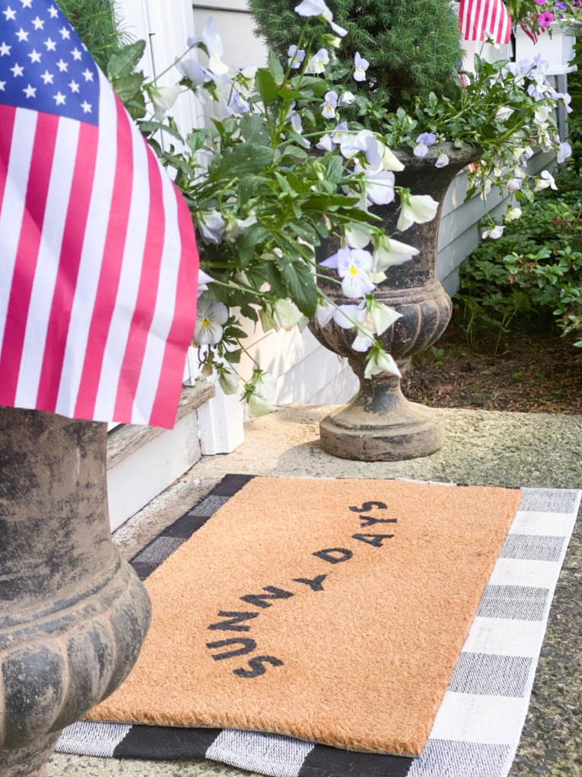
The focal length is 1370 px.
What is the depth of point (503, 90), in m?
2.460
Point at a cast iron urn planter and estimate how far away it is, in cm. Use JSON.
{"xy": [404, 339], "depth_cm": 254.0}
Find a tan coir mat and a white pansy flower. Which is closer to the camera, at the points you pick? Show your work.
Tan coir mat: pixel (318, 611), depth ≈ 195.7 cm
White pansy flower: pixel (214, 48), depth ≈ 142.3 cm
Compare the depths: 142.3 < 195.7
Closer to the camera: white pansy flower
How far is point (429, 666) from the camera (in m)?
1.799
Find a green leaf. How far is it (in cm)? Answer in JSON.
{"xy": [240, 161], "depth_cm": 136.5}
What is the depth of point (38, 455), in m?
1.374
